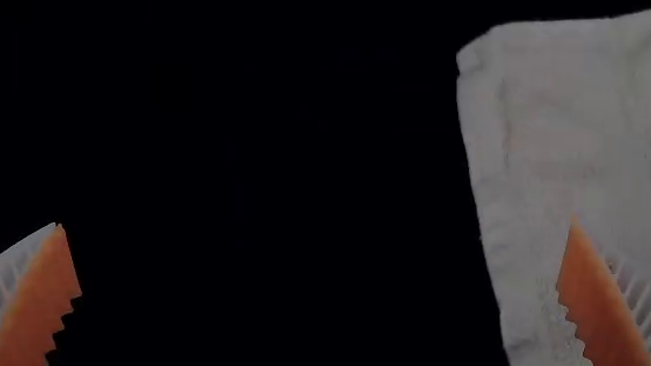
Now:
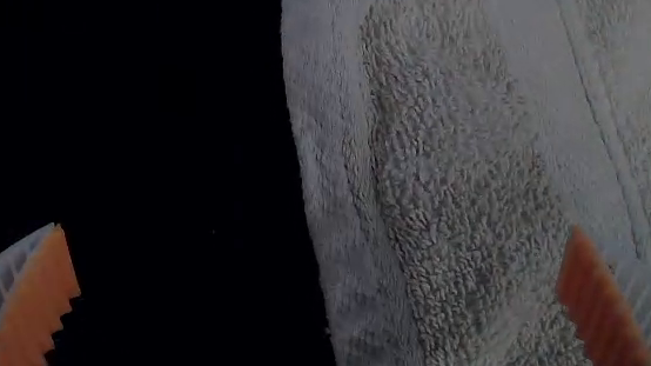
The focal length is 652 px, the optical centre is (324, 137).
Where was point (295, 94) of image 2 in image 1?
[463, 127]
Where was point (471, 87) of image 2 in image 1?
[556, 117]
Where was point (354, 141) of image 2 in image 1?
[494, 148]
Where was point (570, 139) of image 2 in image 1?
[614, 140]
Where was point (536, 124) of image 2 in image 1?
[593, 133]
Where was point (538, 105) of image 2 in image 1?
[594, 123]
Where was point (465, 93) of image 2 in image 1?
[552, 120]
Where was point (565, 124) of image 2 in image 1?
[611, 132]
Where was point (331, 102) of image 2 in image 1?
[482, 129]
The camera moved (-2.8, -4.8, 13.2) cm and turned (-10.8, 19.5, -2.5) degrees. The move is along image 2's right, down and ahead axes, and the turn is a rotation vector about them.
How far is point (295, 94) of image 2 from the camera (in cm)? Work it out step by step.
In image 1: (463, 127)
Lens distortion: small
With the camera's turn undone = (463, 127) rotated by (10.8, -19.5, 2.5) degrees = (242, 3)
Parallax in y = 3 - 94 = -91 px
Pixels from centre = 3 - 137 = -134 px
Depth = (focal length * move down - pixels from centre * move ahead) / parallax = (652 * (-4.8) - (-134) * 13.2) / (-91) = (-3129.6 - (-1768.8)) / (-91) = -1360.8 / (-91) = 15.0 cm
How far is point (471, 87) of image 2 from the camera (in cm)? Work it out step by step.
In image 1: (556, 117)
Lens distortion: too large to triangulate
Depth by eye: about 15.5 cm
